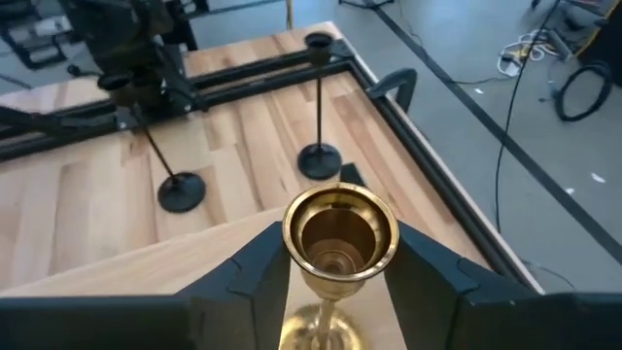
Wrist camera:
Q1. Would carrying the gold cup @ x=340, y=223 to the black holder @ x=318, y=156 move it farther from the camera or closer to the camera?
A1. Farther

Q2. To put the gold cup @ x=340, y=223 at the black holder @ x=318, y=156, which way in the frame must it move? Answer with up or down.
A2. Up

